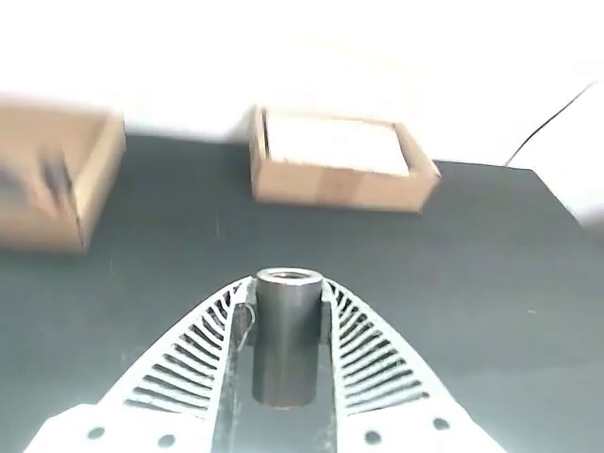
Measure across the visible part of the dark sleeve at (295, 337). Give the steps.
Real size ≈ 1.9 cm
Opposite edges: (256, 336), (321, 339)
Size in pixels = √((321 − 256)² + (339 − 336)²) = 65 px
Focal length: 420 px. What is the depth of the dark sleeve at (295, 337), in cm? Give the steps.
Distance = focal length × real size / size in pixels = 420 × 1.9 / 65 = 12.3 cm
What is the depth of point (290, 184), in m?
0.415
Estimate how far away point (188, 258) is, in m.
0.339
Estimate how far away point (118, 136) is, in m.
0.387
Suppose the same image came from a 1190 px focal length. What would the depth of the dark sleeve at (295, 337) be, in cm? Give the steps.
Distance = focal length × real size / size in pixels = 1190 × 1.9 / 65 = 34.8 cm
